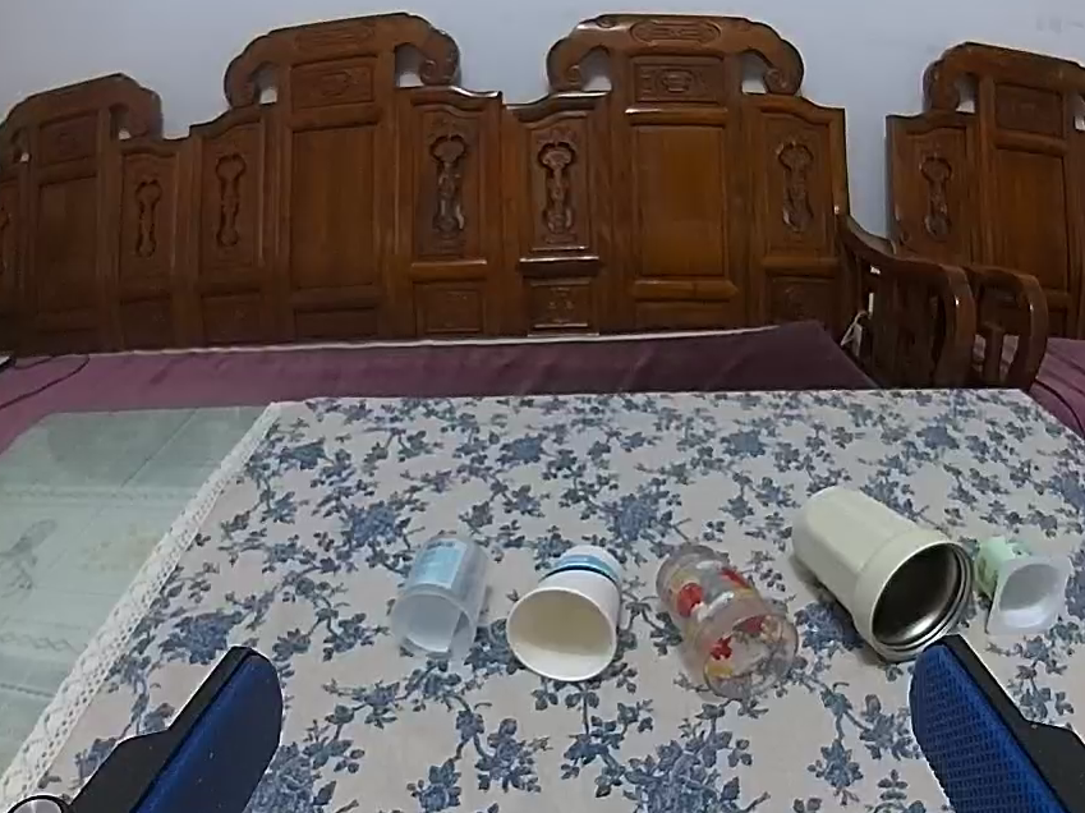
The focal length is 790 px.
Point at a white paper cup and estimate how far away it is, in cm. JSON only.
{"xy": [562, 615], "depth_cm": 49.1}
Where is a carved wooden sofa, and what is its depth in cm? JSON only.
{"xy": [409, 251], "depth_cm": 155.2}
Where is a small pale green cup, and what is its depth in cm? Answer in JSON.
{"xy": [1025, 586], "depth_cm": 52.4}
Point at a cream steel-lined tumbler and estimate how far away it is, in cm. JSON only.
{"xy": [876, 570], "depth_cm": 48.7}
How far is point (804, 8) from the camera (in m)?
1.47
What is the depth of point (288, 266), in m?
1.55
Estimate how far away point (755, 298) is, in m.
1.57
